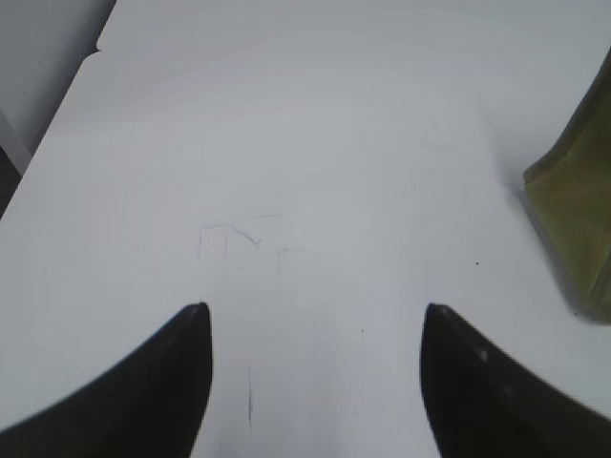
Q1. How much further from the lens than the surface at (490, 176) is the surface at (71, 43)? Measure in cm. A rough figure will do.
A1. 13

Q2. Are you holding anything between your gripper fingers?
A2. No, nothing.

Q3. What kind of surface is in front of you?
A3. A pale, flat surface with dark marks

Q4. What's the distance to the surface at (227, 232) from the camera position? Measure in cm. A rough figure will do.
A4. 44

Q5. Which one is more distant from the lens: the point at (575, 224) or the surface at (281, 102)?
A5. surface at (281, 102)

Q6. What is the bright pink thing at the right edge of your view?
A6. The thing at the right edge is olive-brown, not bright pink.

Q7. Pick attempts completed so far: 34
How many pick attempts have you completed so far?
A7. I have completed 34 pick attempts so far.

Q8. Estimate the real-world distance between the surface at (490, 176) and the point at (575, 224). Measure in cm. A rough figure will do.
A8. 11

